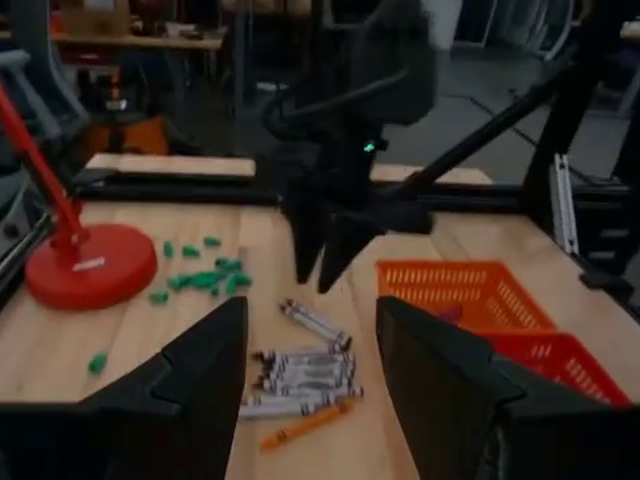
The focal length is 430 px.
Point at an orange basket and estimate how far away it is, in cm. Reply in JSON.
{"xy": [467, 291], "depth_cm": 49.9}
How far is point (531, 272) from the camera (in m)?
0.577
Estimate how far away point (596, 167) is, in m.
3.200
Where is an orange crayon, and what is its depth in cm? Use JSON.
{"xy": [327, 414], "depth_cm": 37.2}
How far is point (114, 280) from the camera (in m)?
0.477
